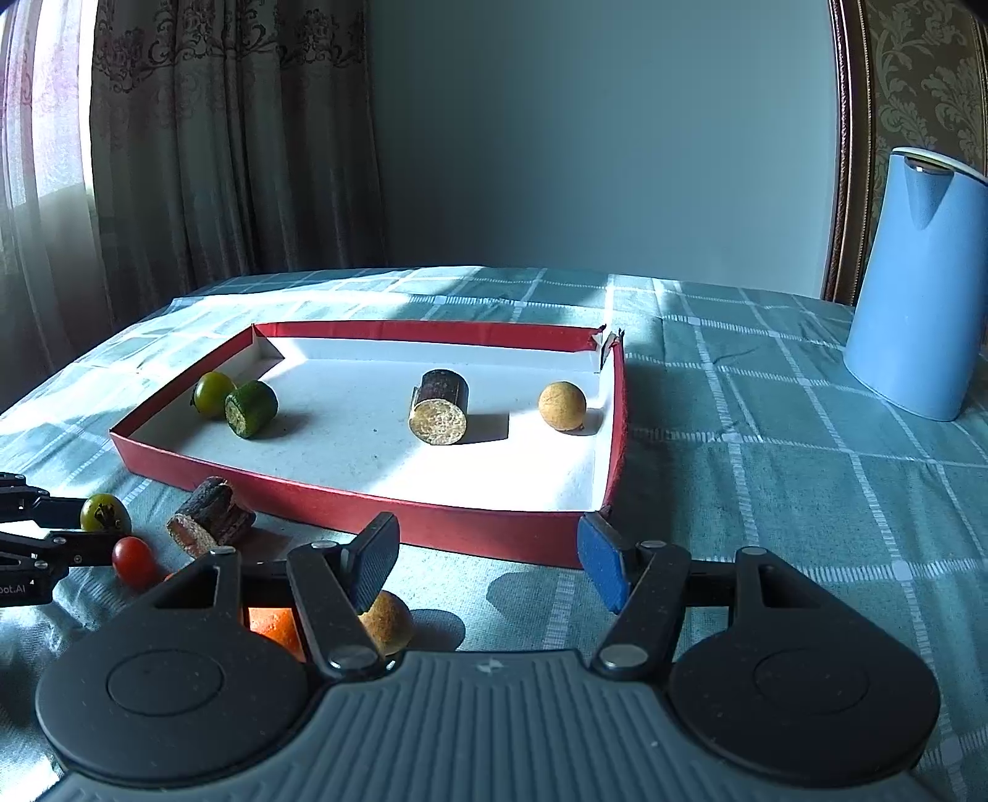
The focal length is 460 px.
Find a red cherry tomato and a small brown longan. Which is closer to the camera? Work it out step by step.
Red cherry tomato: at (135, 566), depth: about 17.0 cm
Small brown longan: at (560, 402), depth: about 26.9 cm
Depths: 17.0 < 26.9
Closer to the camera: red cherry tomato
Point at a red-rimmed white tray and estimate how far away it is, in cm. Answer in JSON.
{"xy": [341, 458], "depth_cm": 27.0}
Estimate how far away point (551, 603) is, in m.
0.180
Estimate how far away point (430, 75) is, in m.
1.024
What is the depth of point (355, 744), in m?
0.040
